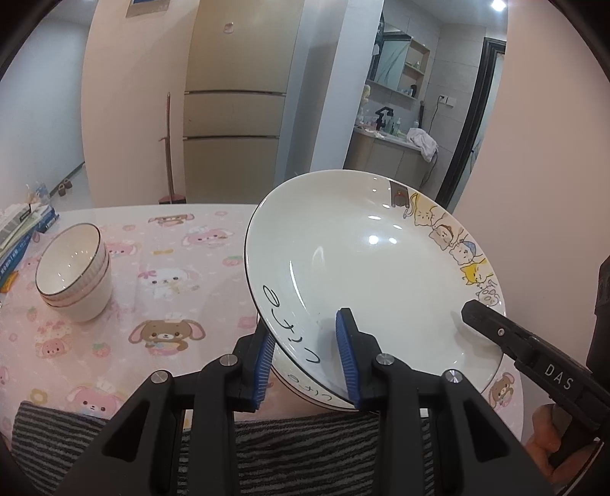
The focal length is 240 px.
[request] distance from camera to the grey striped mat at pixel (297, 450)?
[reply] roughly 142mm
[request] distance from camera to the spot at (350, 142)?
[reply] roughly 1490mm
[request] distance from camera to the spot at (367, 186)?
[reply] roughly 204mm
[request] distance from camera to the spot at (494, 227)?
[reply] roughly 449mm
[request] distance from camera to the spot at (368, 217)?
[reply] roughly 202mm
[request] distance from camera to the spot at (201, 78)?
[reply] roughly 805mm
